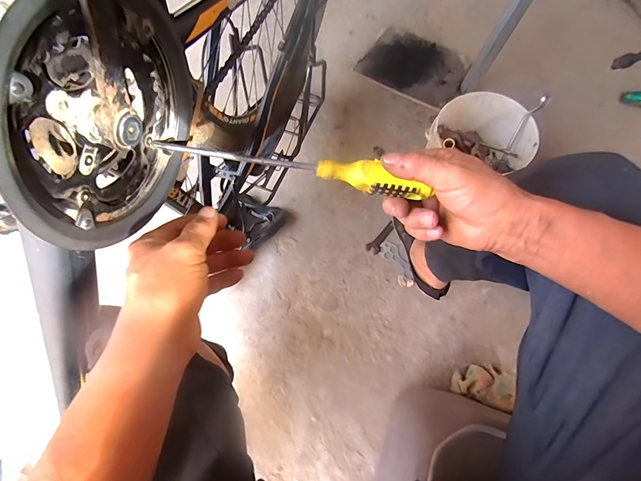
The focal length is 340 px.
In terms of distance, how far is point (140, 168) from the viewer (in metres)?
0.296

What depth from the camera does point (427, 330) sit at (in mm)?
782

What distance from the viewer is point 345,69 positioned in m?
0.982

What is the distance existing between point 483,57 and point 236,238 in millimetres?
833

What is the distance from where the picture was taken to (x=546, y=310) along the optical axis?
0.365 m

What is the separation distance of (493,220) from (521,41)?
3.672 feet

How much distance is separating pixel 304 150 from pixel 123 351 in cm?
80.6

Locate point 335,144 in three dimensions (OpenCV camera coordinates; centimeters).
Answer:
(4.3, -26.7, 94.2)

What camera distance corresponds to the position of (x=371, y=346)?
2.566 feet

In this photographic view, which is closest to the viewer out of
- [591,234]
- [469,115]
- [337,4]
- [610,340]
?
[591,234]

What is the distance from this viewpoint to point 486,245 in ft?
0.967

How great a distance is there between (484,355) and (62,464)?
0.785 metres

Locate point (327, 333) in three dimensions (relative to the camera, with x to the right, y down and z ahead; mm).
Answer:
(15, 218, 787)

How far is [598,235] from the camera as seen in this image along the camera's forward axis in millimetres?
273

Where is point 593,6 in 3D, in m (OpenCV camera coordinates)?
(0.798, -0.682, 1.007)

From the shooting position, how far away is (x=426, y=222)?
0.982 feet

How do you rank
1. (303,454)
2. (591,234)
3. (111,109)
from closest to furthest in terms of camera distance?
(111,109)
(591,234)
(303,454)

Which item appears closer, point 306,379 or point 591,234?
point 591,234

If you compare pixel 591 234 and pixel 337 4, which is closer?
pixel 591 234

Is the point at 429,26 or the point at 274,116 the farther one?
the point at 429,26

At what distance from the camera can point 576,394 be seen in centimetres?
33.3

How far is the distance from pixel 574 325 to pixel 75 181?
458 mm

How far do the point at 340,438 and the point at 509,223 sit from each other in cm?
63.7
